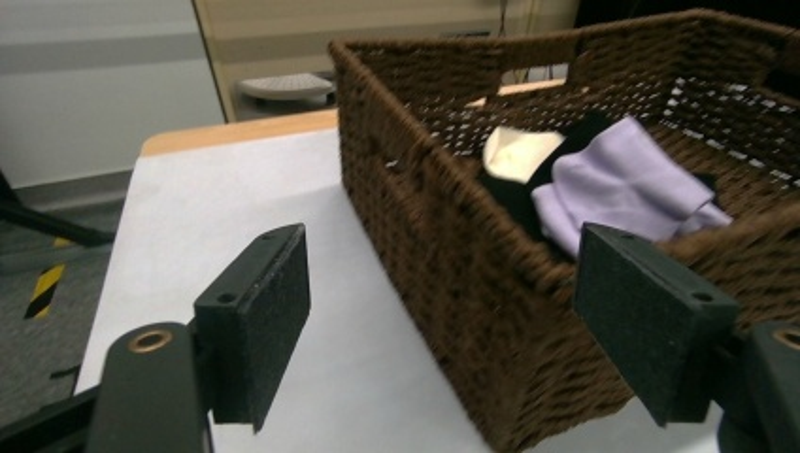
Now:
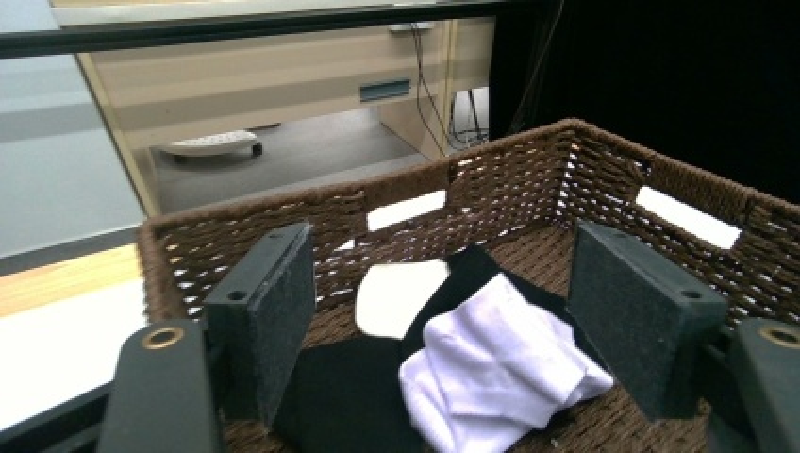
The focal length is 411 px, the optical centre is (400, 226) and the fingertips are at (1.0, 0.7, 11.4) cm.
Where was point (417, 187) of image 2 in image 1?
[548, 55]
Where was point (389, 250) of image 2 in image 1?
[514, 114]
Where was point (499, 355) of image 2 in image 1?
[629, 179]
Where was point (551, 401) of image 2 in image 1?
[676, 218]
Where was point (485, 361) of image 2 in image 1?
[615, 185]
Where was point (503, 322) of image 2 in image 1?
[636, 149]
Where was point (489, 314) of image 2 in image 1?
[622, 144]
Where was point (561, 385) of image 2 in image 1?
[688, 202]
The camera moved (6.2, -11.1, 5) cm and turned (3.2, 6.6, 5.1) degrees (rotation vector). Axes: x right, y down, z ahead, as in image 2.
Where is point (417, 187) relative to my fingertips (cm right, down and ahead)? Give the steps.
Same point in image 1: (548, 55)
Lens distortion: small
With the camera's turn undone = (548, 55) rotated by (-3.2, -6.6, -5.1) degrees = (480, 76)
Parallax in y = 76 - 187 = -111 px
Pixels from centre = 76 - 226 = -150 px
Depth = (focal length * move down - pixels from centre * move ahead) / parallax = (411 * (-11.1) - (-150) * 5) / (-111) = (-4562.1 - (-750)) / (-111) = -3812.1 / (-111) = 34.3 cm
Right of the camera = (x - centre x) * depth / focal length = (417 - 400) * 34.3 / 411 = 1.4 cm
Down from the camera = (y - centre y) * depth / focal length = (187 - 226) * 34.3 / 411 = -3.3 cm
Offset = (right, down, depth) - fingertips = (1.4, -3.3, 34.3) - (1.0, 0.7, 11.4) = (0.4, -4.0, 22.9) cm
Between the fingers? no
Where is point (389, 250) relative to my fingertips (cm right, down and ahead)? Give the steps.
Same point in image 1: (514, 114)
Lens distortion: small
With the camera's turn undone = (514, 114) rotated by (-3.2, -6.6, -5.1) degrees = (454, 133)
Parallax in y = 133 - 250 = -117 px
Pixels from centre = 133 - 226 = -93 px
Depth = (focal length * move down - pixels from centre * move ahead) / parallax = (411 * (-11.1) - (-93) * 5) / (-117) = (-4562.1 - (-465)) / (-117) = -4097.1 / (-117) = 35.0 cm
Right of the camera = (x - centre x) * depth / focal length = (389 - 400) * 35.0 / 411 = -0.9 cm
Down from the camera = (y - centre y) * depth / focal length = (250 - 226) * 35.0 / 411 = 2.0 cm
Offset = (right, down, depth) - fingertips = (-0.9, 2.0, 35.0) - (1.0, 0.7, 11.4) = (-1.9, 1.3, 23.6) cm
Between the fingers? no
